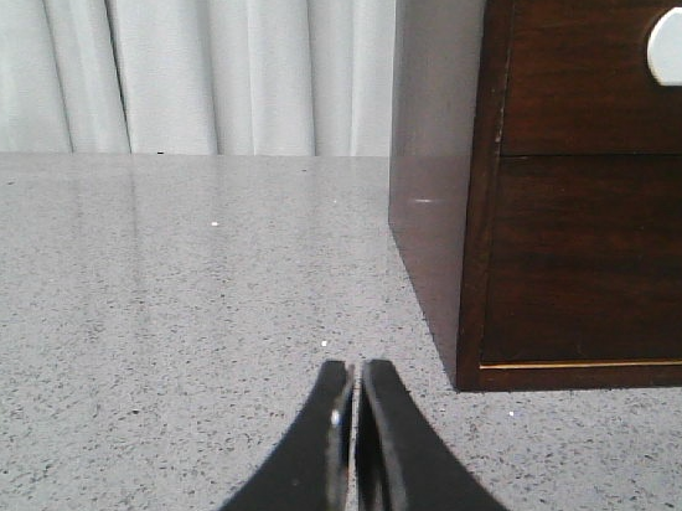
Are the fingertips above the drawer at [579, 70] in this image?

No.

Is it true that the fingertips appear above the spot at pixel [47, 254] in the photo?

No.

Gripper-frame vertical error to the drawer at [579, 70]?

45 mm up.

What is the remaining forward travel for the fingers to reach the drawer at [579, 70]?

About 157 mm.

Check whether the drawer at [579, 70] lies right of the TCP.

Yes.

